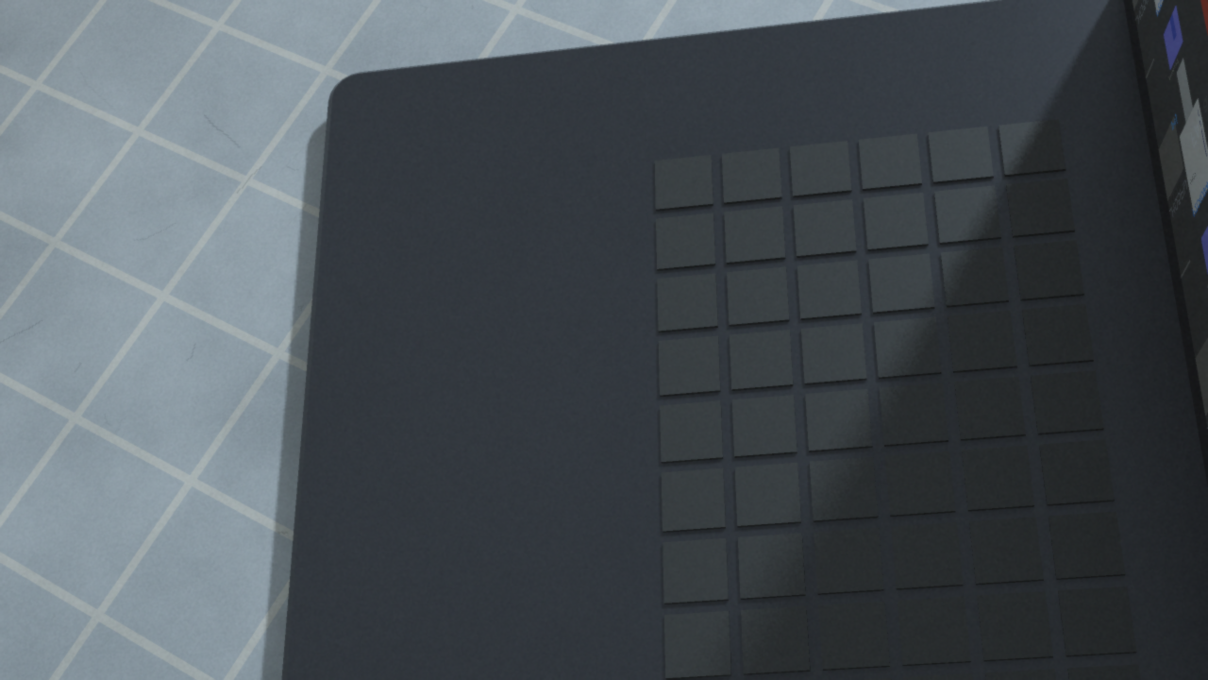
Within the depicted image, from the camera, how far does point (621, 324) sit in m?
0.477

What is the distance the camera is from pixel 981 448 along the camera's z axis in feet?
1.452

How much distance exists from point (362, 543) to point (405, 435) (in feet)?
0.103

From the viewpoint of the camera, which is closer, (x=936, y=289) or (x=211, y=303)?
(x=936, y=289)

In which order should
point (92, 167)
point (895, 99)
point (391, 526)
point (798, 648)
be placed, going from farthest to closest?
point (92, 167)
point (895, 99)
point (391, 526)
point (798, 648)

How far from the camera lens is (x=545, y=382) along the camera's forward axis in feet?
1.552

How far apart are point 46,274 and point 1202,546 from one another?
1.109ft

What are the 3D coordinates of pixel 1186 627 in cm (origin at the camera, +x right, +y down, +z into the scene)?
(13.6, 6.7, 41.3)

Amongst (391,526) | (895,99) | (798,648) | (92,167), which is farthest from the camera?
(92,167)

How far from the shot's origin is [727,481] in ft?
1.479

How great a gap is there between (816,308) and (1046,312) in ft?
0.193

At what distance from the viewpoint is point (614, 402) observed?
1.531 ft

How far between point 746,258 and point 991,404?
0.254ft

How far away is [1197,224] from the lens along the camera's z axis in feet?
1.413

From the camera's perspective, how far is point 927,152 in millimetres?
484

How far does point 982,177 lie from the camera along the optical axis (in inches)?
18.74

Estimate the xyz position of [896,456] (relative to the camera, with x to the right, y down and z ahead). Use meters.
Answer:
(0.073, 0.029, 0.444)

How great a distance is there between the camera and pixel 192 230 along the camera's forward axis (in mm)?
531

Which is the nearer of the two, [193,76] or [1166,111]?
[1166,111]

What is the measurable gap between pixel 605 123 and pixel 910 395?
123mm

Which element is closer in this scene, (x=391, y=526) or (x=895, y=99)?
(x=391, y=526)

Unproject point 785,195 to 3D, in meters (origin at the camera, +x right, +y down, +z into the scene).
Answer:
(0.050, -0.040, 0.486)

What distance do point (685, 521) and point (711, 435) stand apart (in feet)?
0.080
